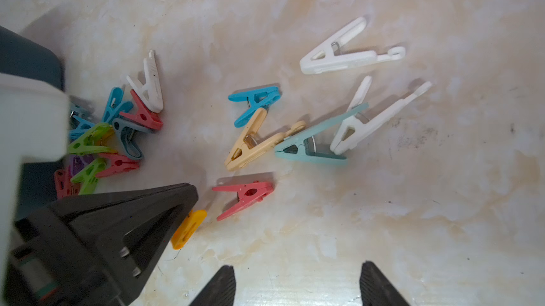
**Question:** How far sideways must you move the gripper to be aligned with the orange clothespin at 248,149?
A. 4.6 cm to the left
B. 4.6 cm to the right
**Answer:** A

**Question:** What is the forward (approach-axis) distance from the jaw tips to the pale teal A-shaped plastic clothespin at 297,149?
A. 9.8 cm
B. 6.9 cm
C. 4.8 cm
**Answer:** A

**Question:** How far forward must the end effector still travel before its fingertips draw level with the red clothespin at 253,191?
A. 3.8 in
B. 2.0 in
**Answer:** A

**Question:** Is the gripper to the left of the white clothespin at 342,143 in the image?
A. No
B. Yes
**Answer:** B

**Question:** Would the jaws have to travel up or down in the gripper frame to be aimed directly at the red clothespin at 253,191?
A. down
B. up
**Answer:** A

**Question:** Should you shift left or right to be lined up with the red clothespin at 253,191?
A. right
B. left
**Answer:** B

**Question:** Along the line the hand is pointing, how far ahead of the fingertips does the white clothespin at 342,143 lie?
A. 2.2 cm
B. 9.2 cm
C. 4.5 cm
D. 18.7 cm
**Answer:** B

